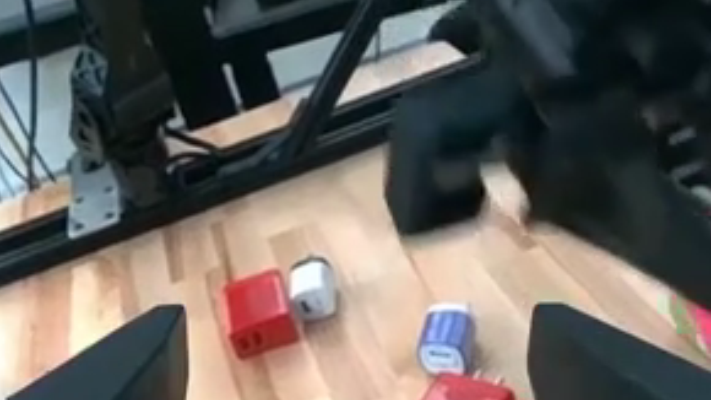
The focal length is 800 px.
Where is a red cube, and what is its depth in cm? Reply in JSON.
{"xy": [261, 332], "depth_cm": 54.5}
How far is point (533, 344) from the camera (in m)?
0.107
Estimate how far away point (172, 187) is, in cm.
75.9
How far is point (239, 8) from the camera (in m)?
1.017
